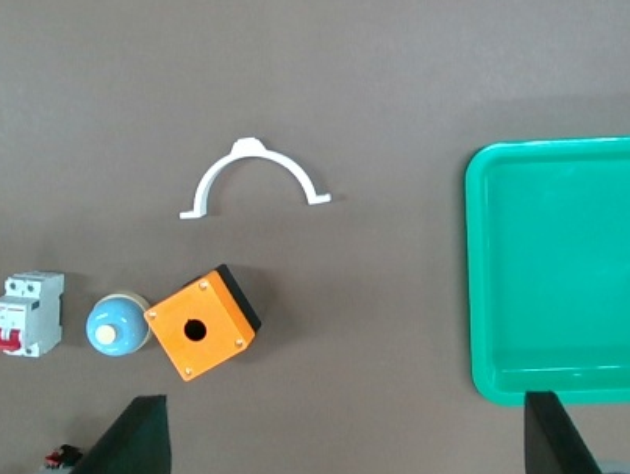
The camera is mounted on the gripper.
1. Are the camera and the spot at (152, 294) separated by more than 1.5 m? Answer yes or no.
no
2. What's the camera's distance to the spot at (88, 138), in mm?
From where the picture was taken, the spot at (88, 138) is about 640 mm away.
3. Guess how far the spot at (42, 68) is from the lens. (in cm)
The distance between the lens and the spot at (42, 68) is 63.3 cm.
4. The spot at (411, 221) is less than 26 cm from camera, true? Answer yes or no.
no
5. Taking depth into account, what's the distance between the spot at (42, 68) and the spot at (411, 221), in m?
In the real scene, the spot at (42, 68) and the spot at (411, 221) are separated by 0.404 m, point to point.
